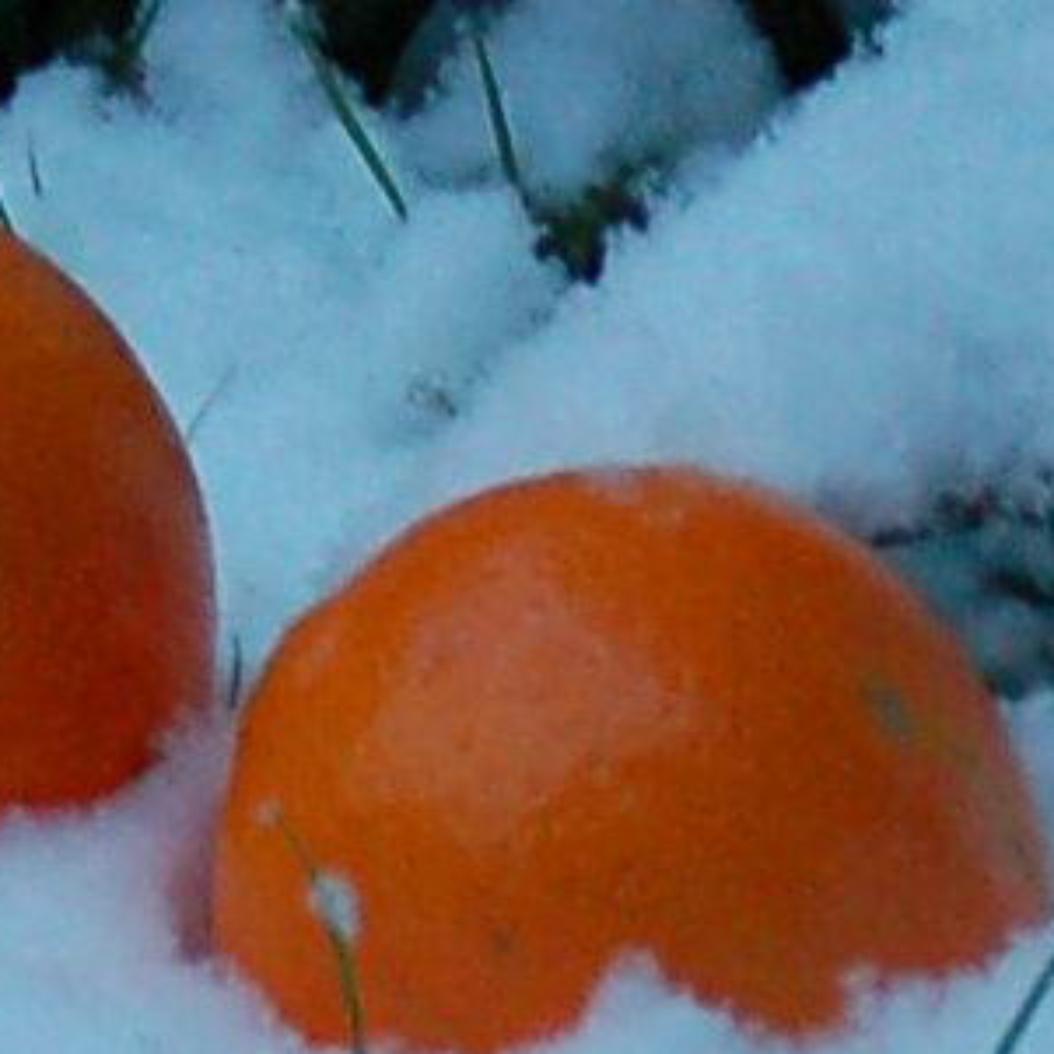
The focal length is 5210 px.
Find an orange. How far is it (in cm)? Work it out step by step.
Position in the image: (614, 775)
Endpoints: (229, 803), (1006, 740)
Apparent size = √((1006 − 229)² + (803 − 740)²) = 780 px
Physical size ≈ 6.8 cm
Depth = focal length × physical size / apparent size = 5210 × 6.8 / 780 = 45.4 cm
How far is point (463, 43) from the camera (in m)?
0.657
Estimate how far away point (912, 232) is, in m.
0.540
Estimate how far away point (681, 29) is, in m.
0.656
